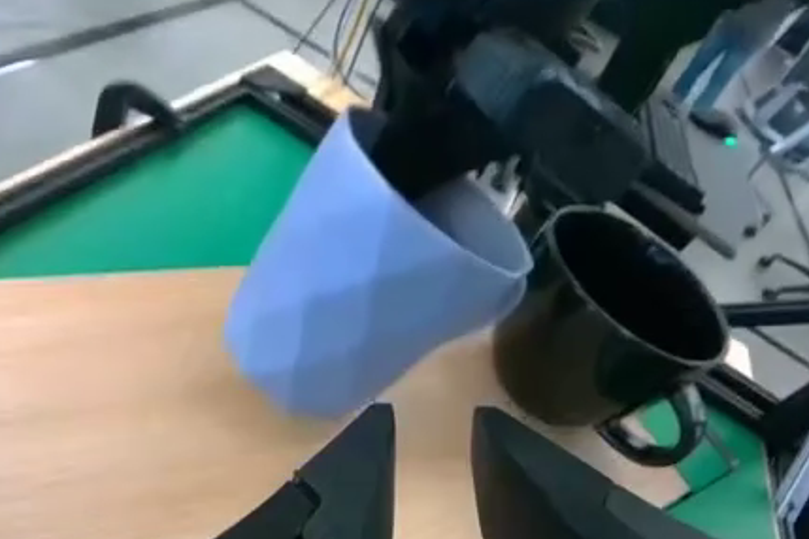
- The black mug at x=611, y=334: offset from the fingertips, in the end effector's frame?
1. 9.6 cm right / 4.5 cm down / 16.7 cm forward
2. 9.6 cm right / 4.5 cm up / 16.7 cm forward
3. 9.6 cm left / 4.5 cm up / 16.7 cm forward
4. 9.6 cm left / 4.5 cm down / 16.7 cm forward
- 1
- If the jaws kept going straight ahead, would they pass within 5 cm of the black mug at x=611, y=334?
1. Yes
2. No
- 2
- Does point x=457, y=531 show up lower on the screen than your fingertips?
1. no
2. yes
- 2
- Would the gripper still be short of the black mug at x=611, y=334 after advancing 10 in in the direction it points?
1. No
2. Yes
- 1
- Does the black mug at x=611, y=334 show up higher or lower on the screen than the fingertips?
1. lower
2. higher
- 2
